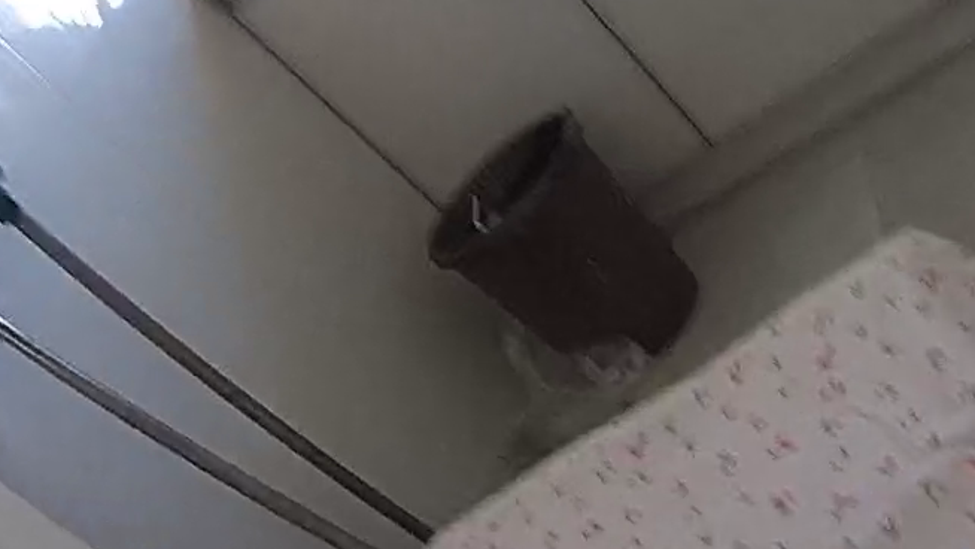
[request] For my lab report, what is the width of the dark bin at x=547, y=231?
[reply] 0.213 m
[request] Which of the dark bin at x=547, y=231 and the cherry-print cloth at x=945, y=427 is at the greater distance from the camera?
[reply] the dark bin
